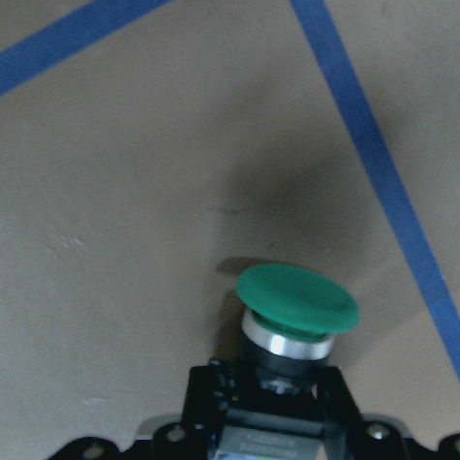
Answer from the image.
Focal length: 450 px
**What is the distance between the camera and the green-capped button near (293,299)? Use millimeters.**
139 mm

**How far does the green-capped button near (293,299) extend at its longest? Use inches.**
1.6 in

